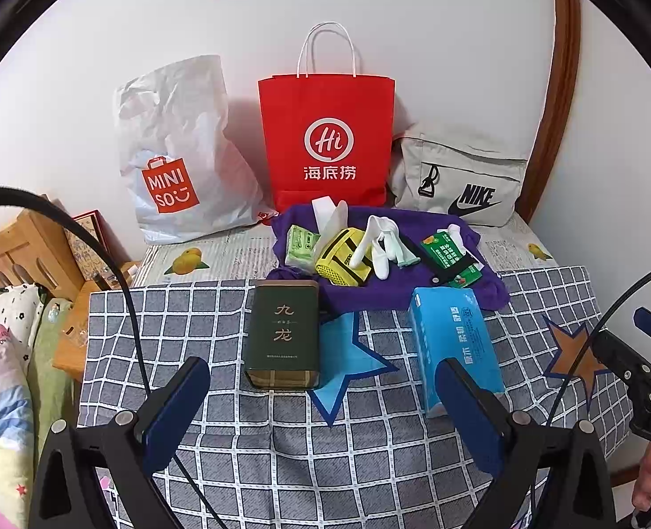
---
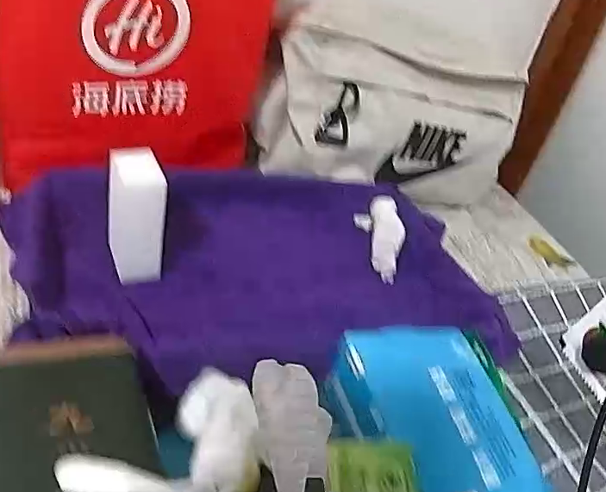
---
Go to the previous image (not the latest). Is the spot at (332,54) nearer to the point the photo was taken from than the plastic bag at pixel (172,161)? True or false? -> False
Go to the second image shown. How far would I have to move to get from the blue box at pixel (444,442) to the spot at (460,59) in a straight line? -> About 0.460 metres.
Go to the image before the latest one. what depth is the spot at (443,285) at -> Approximately 0.407 metres.
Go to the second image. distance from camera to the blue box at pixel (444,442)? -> I'd say 0.258 metres.
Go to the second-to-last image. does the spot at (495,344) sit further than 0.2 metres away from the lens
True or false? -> True
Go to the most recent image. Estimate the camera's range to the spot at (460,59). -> About 0.569 metres from the camera.
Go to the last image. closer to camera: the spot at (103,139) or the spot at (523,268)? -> The spot at (103,139), I think.
